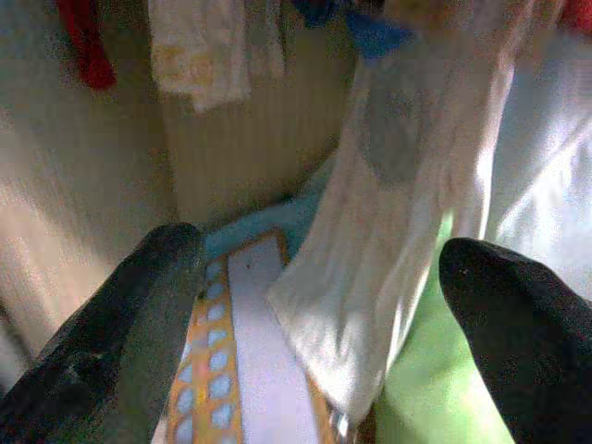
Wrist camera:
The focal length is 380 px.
Q1. Which is closer: pixel <350, 226>, pixel <522, 387>?
A1. pixel <522, 387>

Q2. Need depth of pixel <316, 296> from the camera. (in meters) Digits only.
A2. 0.466

Q3. What's the depth of pixel <51, 186> in this frame in meters? Digits only.
A3. 0.304

